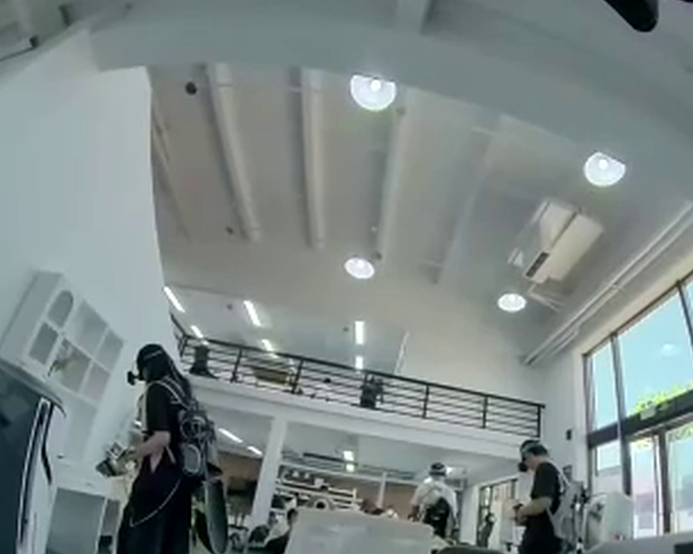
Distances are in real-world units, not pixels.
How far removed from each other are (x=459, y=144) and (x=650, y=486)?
5.73 m

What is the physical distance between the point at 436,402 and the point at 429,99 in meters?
5.04

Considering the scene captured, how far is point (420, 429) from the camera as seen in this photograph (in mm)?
5492

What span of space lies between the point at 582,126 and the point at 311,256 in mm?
6744

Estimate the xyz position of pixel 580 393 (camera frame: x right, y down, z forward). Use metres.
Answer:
(4.116, 1.900, 4.898)

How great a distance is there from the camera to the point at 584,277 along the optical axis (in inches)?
208.90

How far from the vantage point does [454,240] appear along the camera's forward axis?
618.2 cm

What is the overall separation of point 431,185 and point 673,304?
166.56 inches

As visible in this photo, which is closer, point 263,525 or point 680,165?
point 680,165

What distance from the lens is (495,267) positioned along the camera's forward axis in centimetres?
628.1

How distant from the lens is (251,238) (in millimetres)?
7938

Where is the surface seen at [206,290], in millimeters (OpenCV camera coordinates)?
(-2988, 200, 7569)

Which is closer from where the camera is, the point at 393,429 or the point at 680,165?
the point at 680,165

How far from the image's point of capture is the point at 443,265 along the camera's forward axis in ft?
22.05

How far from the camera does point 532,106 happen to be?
1.20 m

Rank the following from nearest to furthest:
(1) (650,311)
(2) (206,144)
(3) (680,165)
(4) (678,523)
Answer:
(3) (680,165)
(4) (678,523)
(1) (650,311)
(2) (206,144)

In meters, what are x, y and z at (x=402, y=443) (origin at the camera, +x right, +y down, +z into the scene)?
(0.907, 2.942, 5.578)

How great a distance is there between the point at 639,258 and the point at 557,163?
1873 mm

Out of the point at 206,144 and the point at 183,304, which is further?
the point at 183,304

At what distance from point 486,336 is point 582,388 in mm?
2275

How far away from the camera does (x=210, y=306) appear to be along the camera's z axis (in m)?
7.80

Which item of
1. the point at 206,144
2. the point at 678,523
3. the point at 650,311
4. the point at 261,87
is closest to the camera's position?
the point at 678,523

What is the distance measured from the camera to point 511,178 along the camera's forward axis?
5.05 meters
